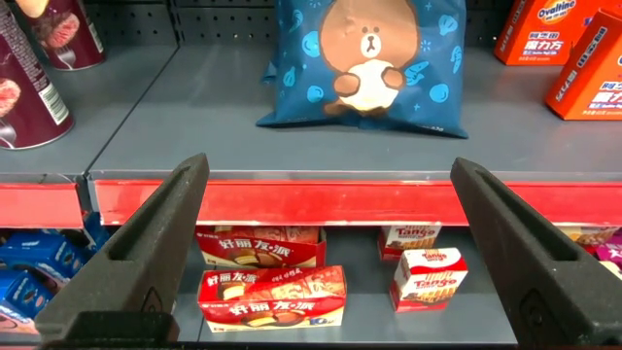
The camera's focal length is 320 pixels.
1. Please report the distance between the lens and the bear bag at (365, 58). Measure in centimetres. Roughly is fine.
Roughly 27 cm from the viewpoint.
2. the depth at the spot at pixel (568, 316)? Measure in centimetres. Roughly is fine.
Depth: 7 cm.
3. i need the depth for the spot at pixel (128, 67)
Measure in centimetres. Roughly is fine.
Around 43 cm.
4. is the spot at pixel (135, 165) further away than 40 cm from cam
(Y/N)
N
